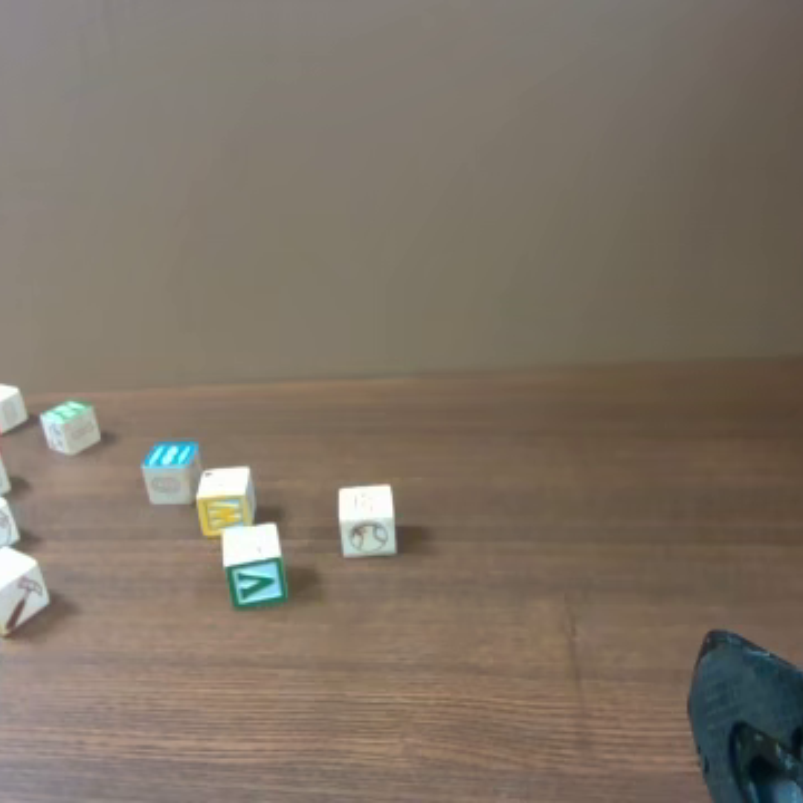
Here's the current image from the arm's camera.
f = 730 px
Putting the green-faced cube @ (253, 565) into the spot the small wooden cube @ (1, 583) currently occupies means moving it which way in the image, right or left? left
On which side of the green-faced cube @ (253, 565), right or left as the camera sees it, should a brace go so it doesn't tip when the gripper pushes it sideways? left
